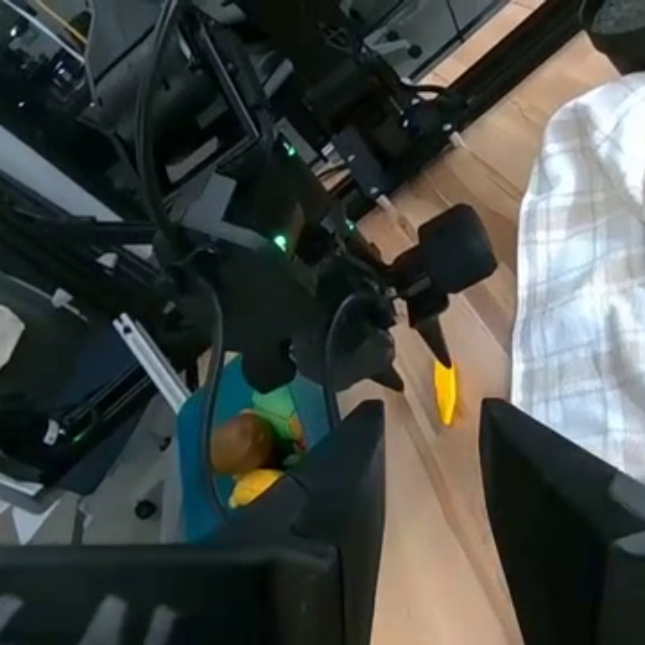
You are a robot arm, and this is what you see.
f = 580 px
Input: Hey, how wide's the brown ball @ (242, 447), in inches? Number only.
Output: 2.1
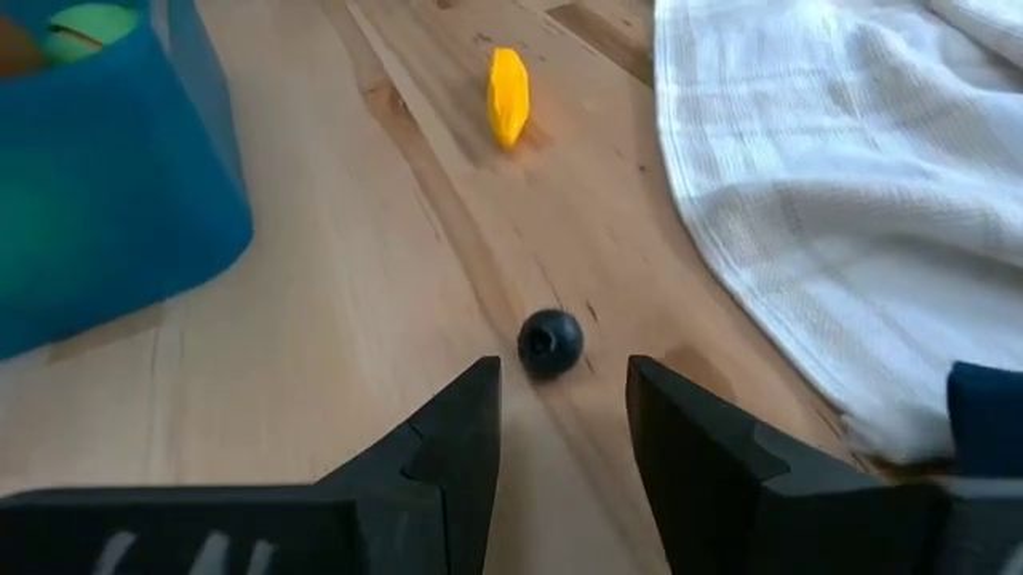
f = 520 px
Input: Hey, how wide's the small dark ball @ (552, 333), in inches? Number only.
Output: 0.6
